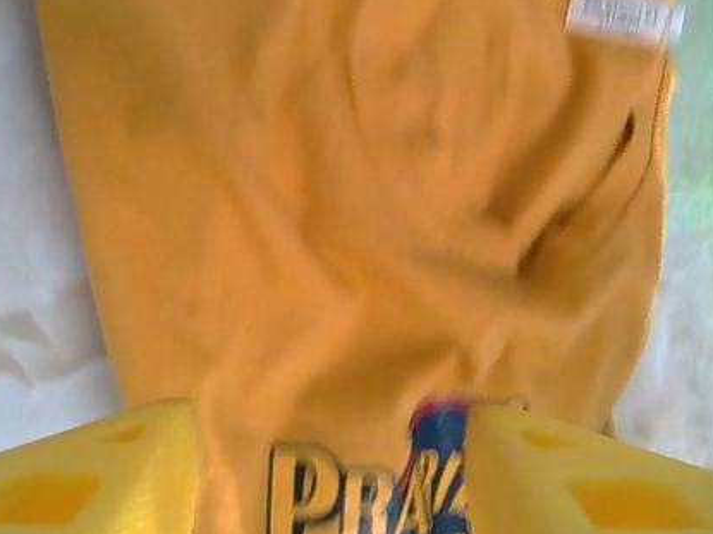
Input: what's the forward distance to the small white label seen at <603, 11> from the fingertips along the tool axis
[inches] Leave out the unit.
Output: 9.1
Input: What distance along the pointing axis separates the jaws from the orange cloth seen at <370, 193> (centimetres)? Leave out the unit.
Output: 13.5
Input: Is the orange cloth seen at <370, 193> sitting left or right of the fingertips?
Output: right
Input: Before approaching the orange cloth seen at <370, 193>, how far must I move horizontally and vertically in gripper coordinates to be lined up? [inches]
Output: right by 0.5; down by 1.1
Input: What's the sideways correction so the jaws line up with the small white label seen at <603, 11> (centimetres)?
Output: right by 11.9
